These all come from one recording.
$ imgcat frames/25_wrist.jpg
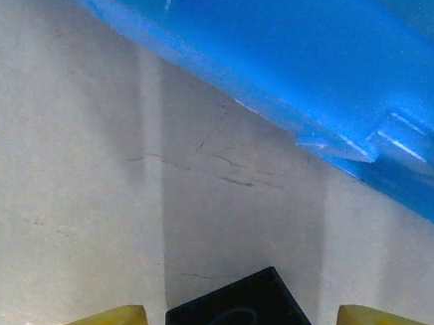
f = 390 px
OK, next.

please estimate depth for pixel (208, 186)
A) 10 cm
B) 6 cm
A)
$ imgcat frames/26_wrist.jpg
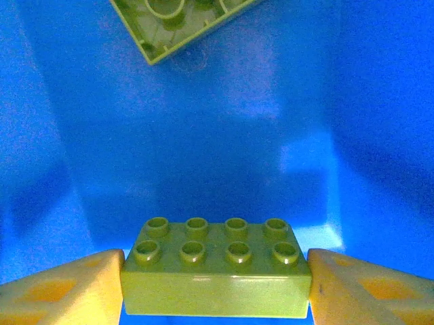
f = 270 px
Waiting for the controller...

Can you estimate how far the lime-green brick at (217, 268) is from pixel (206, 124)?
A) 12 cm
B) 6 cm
B)
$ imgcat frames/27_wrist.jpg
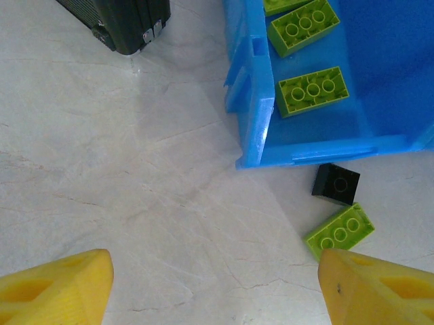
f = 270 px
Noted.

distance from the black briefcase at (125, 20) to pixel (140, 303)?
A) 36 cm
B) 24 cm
B)
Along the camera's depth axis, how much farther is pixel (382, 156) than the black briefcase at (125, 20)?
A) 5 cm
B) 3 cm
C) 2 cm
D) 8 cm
D)
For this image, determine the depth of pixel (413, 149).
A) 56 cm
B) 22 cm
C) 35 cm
B)
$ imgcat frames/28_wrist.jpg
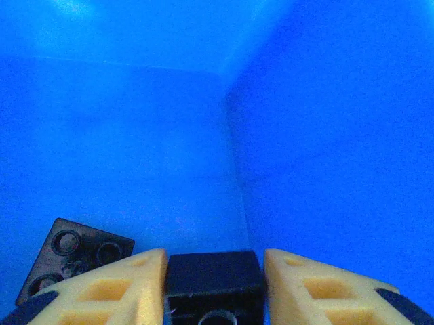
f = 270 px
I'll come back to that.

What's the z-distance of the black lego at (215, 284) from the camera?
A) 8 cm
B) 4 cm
A)
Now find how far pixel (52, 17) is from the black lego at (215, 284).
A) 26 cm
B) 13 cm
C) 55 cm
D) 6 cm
B)
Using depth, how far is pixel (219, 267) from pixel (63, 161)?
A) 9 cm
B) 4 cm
A)
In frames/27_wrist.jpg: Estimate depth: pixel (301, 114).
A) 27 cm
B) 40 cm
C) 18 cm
A)
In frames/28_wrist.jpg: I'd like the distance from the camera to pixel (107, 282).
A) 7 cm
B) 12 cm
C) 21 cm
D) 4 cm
A)
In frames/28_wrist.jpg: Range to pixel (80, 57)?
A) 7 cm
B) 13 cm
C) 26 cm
B)
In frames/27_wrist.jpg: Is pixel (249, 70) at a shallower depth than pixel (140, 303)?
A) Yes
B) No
A)
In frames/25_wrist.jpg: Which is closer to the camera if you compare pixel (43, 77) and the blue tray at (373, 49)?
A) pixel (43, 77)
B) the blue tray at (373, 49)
B)
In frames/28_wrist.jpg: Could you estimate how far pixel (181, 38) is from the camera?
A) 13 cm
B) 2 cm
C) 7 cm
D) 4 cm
A)
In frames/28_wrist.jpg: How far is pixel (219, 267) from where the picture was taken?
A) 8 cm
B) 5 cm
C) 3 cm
A)
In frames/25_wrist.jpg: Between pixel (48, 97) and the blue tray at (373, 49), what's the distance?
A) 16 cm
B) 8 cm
B)
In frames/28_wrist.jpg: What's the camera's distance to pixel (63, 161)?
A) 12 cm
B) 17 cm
A)
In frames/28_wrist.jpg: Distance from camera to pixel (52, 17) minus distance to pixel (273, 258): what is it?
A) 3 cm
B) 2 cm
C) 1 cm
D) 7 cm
A)
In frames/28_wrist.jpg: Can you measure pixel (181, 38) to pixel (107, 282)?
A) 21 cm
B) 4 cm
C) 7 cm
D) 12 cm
D)
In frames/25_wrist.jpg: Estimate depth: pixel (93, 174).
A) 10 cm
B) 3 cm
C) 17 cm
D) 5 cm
A)
